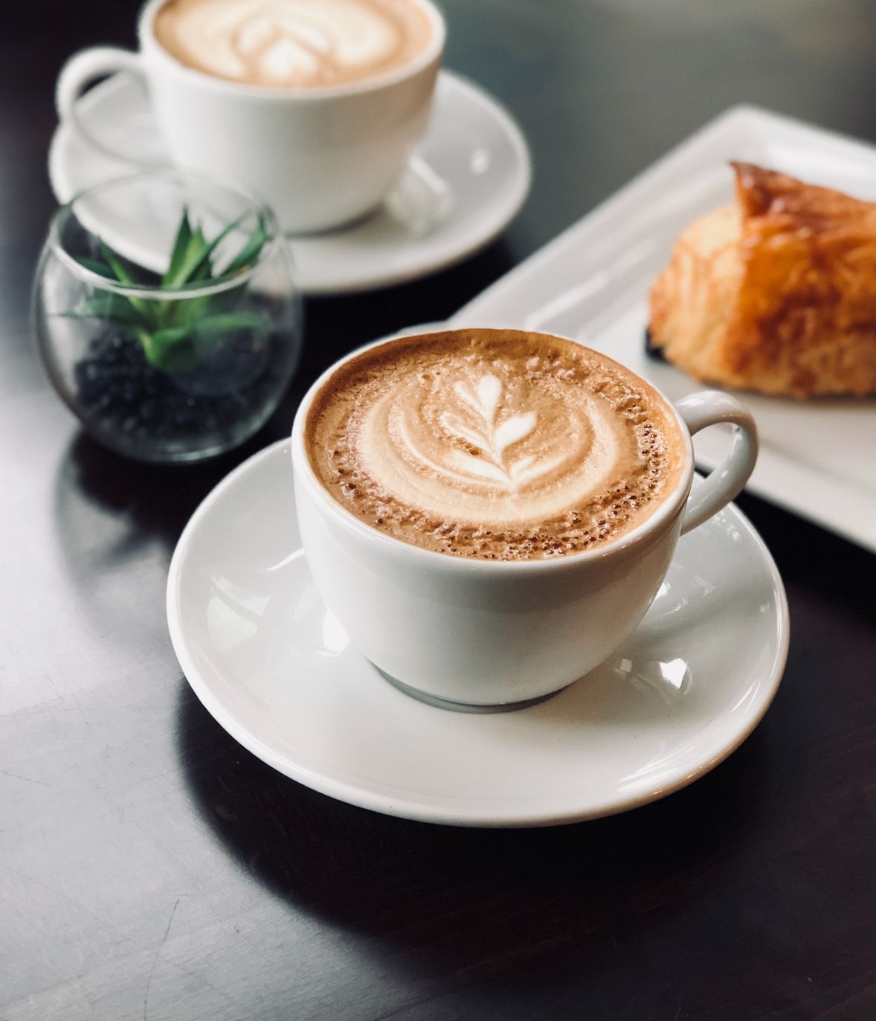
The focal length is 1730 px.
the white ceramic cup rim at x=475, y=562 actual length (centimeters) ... 9.0
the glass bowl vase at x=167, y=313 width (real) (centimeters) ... 8.1
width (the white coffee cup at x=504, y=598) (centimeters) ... 9.4
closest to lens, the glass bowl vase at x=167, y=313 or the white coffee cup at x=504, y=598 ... white coffee cup
